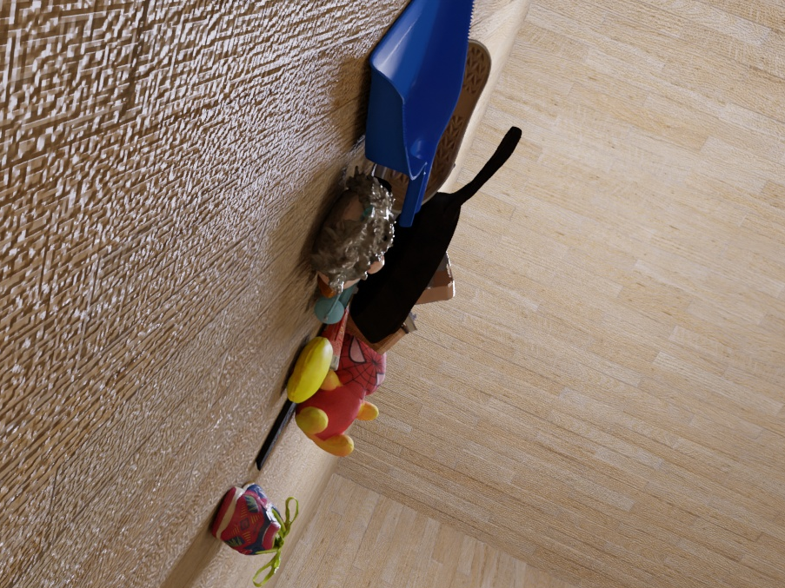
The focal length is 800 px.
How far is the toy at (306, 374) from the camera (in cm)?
105.4
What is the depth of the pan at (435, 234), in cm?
103.0
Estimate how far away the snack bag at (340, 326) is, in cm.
117.2
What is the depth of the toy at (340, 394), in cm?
129.5
